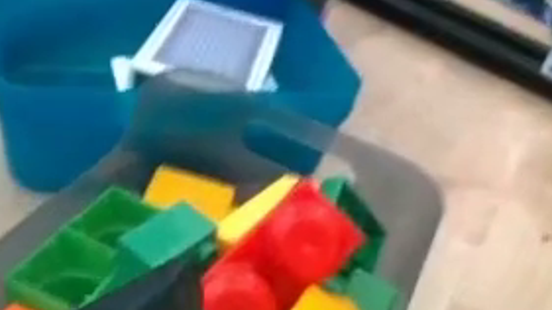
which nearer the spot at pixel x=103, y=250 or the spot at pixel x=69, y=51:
the spot at pixel x=103, y=250
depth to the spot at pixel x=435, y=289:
33 centimeters
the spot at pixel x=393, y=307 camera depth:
23 centimeters
